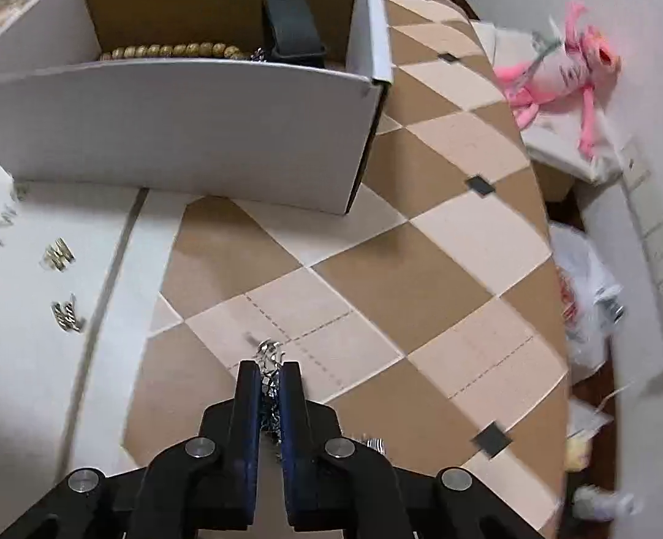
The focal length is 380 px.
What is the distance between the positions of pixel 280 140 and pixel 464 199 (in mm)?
99

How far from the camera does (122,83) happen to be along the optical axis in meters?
0.098

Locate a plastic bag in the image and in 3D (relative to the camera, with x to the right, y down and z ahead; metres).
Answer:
[584, 283], at (0.405, 0.019, 0.502)

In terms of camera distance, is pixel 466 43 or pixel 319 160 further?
pixel 466 43

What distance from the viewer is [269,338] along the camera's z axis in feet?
0.442

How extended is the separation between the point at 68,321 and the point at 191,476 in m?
0.099

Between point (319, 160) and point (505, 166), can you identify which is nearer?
point (319, 160)

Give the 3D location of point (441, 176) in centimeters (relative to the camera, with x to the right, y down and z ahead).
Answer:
(5.6, -4.6, 18.1)

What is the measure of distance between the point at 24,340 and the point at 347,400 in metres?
0.133

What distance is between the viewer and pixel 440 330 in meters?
0.146

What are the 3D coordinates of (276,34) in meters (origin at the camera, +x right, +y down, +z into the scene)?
(-0.019, -0.101, 0.139)

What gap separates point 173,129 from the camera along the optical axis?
120mm

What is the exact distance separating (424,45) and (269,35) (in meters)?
0.142

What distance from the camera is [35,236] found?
0.444 feet

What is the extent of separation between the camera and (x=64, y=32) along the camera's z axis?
0.488 feet

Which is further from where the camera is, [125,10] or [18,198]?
[125,10]

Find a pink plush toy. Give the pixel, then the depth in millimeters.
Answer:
(559, 68), 580 millimeters

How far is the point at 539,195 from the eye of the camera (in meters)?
0.190

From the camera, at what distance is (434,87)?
215mm

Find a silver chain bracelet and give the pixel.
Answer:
(269, 354)
